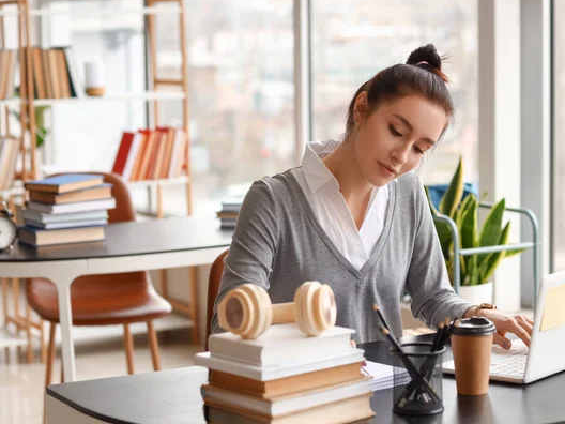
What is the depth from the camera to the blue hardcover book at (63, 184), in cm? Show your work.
Edges: (26, 189), (102, 176)
Real span across the line of sight: about 25.5 cm
Span in pixels = sqrt((102 - 26)^2 + (189 - 176)^2) = 77 px
Focal length: about 1000 px
Distance = focal length * real span / span in pixels = 1000 * 25.5 / 77 = 331.2 cm
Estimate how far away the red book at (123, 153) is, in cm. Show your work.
Edges: (129, 131), (116, 174)
Real span across the line of sight: about 21.3 cm
Span in pixels = sqrt((129 - 116)^2 + (174 - 131)^2) = 45 px
Distance = focal length * real span / span in pixels = 1000 * 21.3 / 45 = 473.3 cm
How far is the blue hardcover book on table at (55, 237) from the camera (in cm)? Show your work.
Edges: (18, 236), (104, 235)
Real span across the line of sight: about 27.9 cm
Span in pixels = sqrt((104 - 18)^2 + (236 - 235)^2) = 86 px
Distance = focal length * real span / span in pixels = 1000 * 27.9 / 86 = 324.4 cm
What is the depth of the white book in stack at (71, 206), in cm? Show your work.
Edges: (27, 208), (115, 204)
Real span across the line of sight: about 28.6 cm
Span in pixels = sqrt((115 - 27)^2 + (208 - 204)^2) = 88 px
Distance = focal length * real span / span in pixels = 1000 * 28.6 / 88 = 325.0 cm
